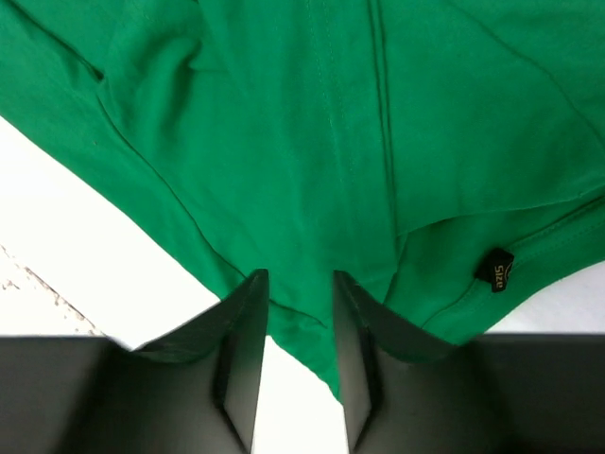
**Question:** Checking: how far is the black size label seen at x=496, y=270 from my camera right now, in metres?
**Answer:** 0.166 m

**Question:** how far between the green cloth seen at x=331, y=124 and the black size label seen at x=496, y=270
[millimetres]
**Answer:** 99 mm

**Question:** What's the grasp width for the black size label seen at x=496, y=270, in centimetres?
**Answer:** 1.3 cm

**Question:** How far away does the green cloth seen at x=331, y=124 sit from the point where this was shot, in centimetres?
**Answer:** 16.7 cm

